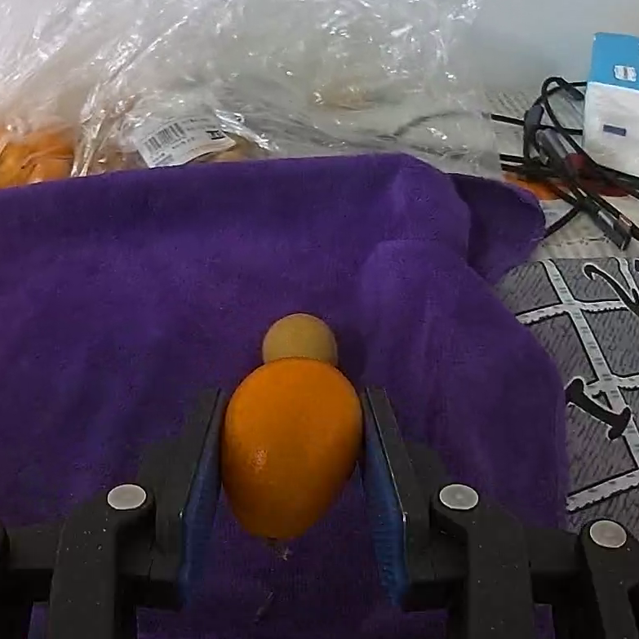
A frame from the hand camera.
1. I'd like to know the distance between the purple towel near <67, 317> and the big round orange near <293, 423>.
16 cm
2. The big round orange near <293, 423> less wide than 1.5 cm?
no
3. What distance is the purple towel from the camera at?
22 cm
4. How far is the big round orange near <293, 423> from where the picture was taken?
10 cm
